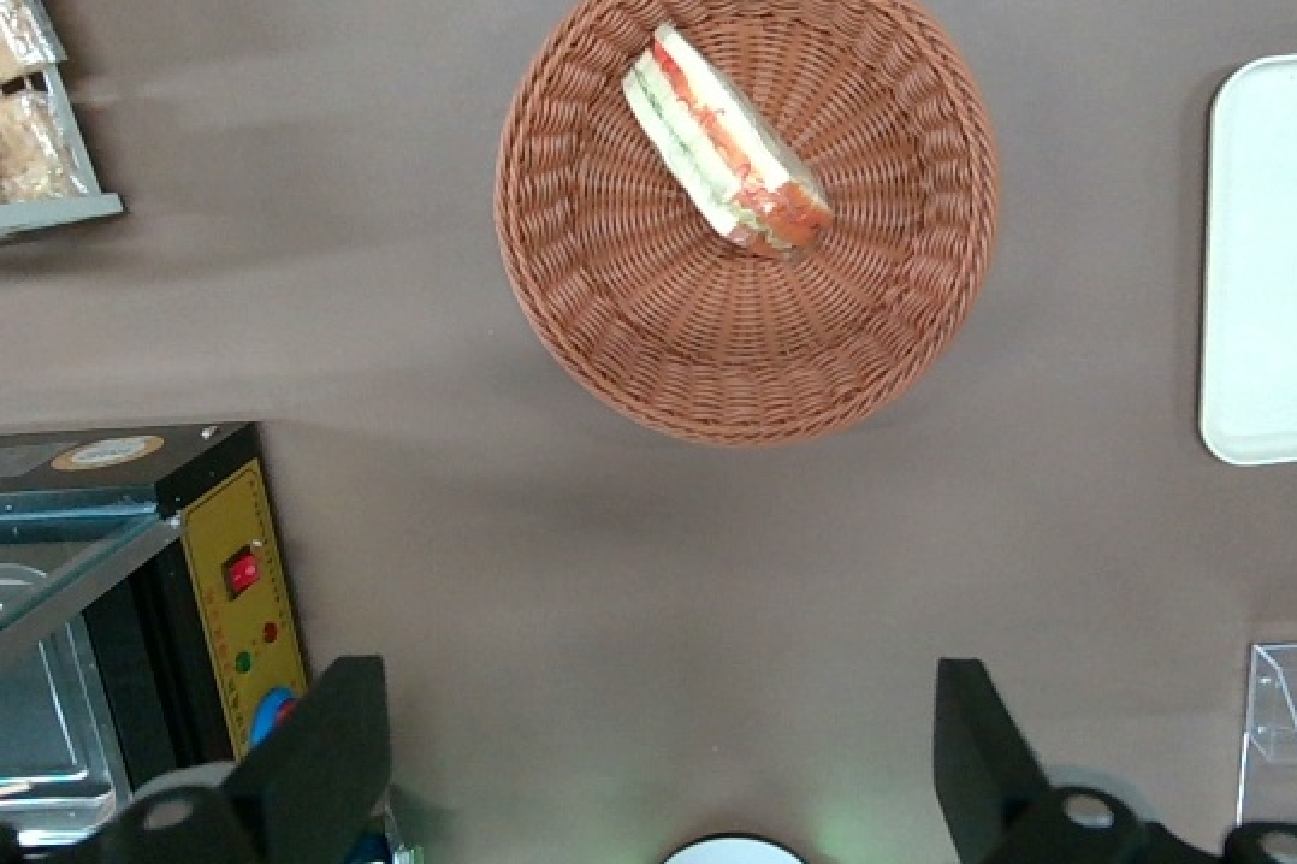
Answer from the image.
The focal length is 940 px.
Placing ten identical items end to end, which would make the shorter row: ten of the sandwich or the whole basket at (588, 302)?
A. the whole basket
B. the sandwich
B. the sandwich
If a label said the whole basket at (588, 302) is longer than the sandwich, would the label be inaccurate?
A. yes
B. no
B. no
